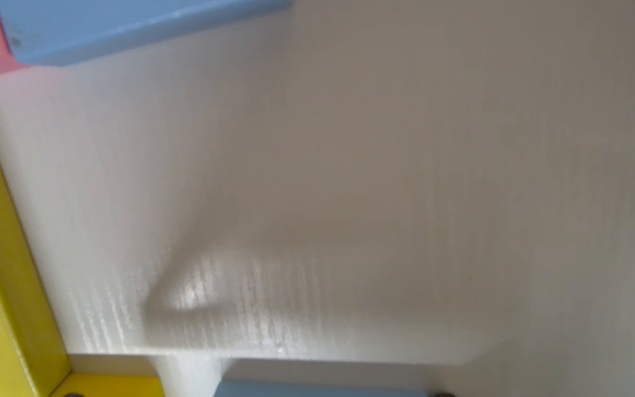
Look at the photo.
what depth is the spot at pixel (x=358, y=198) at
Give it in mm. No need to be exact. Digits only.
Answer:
89
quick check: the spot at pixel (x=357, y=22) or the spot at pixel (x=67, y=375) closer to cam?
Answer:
spot at pixel (x=357, y=22)
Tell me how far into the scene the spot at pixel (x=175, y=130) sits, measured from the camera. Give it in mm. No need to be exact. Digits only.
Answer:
84
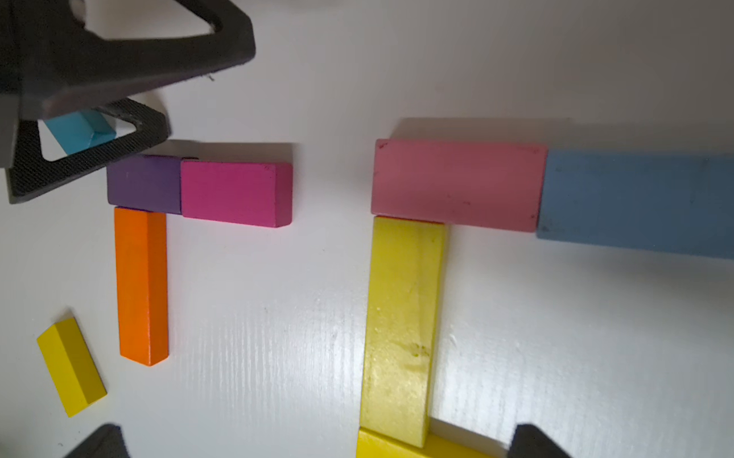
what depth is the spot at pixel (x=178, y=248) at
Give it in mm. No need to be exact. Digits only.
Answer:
206
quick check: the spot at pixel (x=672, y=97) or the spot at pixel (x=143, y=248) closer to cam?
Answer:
spot at pixel (x=672, y=97)
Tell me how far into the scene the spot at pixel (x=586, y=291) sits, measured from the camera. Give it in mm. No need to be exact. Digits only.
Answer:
152
